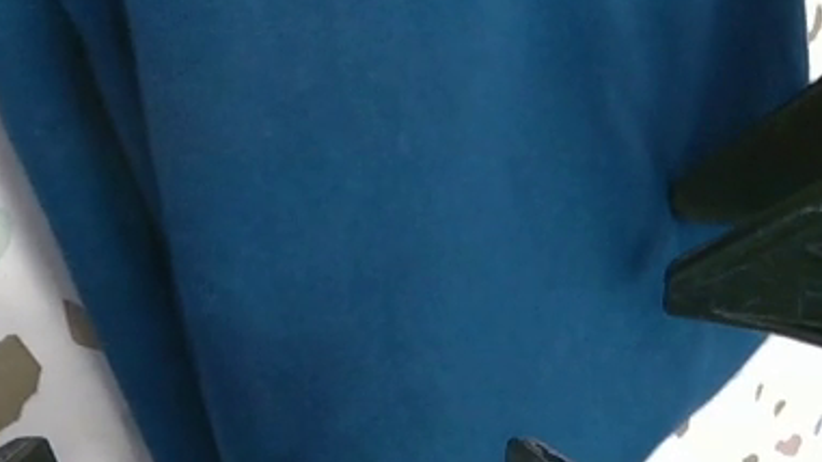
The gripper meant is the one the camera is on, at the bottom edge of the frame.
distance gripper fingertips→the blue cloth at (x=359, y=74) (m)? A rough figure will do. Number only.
0.08

